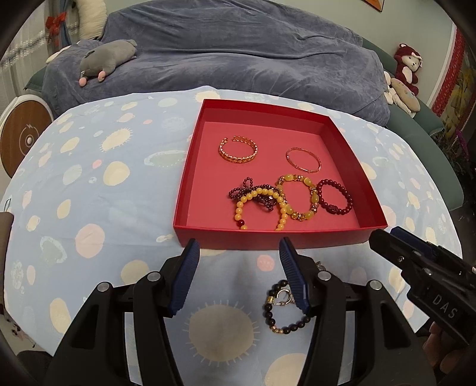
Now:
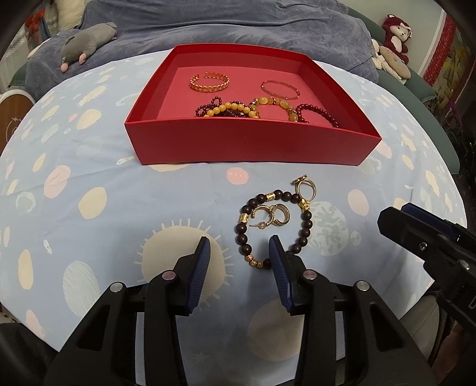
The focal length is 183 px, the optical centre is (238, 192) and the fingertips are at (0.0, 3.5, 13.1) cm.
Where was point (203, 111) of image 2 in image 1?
[236, 195]
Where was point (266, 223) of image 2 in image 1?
[286, 302]
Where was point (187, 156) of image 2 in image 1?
[225, 246]
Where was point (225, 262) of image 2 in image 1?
[254, 330]
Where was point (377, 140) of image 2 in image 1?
[385, 227]
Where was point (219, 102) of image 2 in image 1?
[250, 185]
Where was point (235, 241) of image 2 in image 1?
[263, 315]
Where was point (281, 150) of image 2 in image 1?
[303, 244]
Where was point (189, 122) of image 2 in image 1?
[230, 232]
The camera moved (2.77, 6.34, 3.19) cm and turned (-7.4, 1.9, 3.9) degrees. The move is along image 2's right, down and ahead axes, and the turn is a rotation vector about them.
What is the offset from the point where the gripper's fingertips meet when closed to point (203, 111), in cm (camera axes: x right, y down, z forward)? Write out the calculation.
Same point in image 1: (236, 195)
Lens distortion: too large to triangulate
Depth ~ 17.9 cm
Right of the camera ~ -3.7 cm
Down from the camera ~ -8.6 cm
From the fingertips = (right, down, depth) - fingertips = (-3.7, -8.6, 17.9) - (0.0, 3.5, 13.1) = (-3.7, -12.1, 4.8) cm
Is that point where the fingertips would close? no
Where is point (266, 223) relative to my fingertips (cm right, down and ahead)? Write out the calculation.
Same point in image 1: (286, 302)
Lens distortion: too large to triangulate
Depth ~ 14.0 cm
Right of the camera = (x - centre x) * depth / focal length = (266 - 238) * 14.0 / 183 = 2.1 cm
Down from the camera = (y - centre y) * depth / focal length = (223 - 192) * 14.0 / 183 = 2.4 cm
From the fingertips = (right, down, depth) - fingertips = (2.1, 2.4, 14.0) - (0.0, 3.5, 13.1) = (2.1, -1.1, 0.9) cm
Is that point where the fingertips would close? maybe
